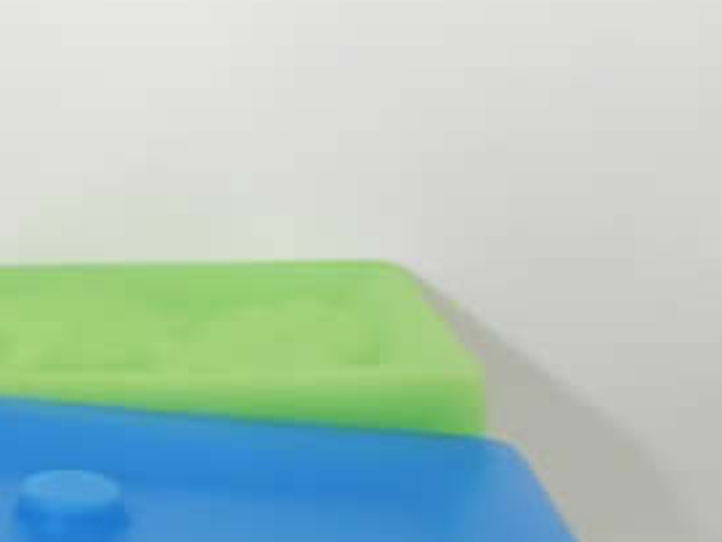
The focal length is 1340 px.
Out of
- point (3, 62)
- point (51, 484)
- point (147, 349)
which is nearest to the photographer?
point (51, 484)

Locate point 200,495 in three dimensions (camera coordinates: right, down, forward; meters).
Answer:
(-0.011, 0.016, 0.095)

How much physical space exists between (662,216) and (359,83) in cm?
3.9

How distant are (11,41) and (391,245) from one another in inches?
1.92

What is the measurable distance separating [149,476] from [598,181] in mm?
81

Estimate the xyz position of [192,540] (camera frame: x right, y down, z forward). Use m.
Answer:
(-0.011, 0.017, 0.086)

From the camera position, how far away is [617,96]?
0.521 ft

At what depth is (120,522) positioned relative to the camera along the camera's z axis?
0.086 metres

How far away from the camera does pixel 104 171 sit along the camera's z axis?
15.3 cm

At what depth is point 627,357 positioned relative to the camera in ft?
0.540

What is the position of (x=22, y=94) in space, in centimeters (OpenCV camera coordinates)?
(-3.8, -2.0, 15.0)

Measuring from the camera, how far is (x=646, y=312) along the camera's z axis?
16.4 centimetres

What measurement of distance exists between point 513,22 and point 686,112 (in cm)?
2.2

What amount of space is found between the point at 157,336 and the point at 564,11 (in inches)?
2.40

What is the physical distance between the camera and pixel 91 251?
6.07 inches

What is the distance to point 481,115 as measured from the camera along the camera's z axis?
157 millimetres

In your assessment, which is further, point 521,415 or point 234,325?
point 521,415

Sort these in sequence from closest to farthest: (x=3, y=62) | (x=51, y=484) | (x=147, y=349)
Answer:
(x=51, y=484) < (x=147, y=349) < (x=3, y=62)

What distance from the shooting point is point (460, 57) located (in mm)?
156

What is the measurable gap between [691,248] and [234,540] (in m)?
0.092

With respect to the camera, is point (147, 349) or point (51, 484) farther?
point (147, 349)

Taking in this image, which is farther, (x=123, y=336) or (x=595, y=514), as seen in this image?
(x=595, y=514)

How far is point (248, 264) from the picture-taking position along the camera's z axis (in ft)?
0.513
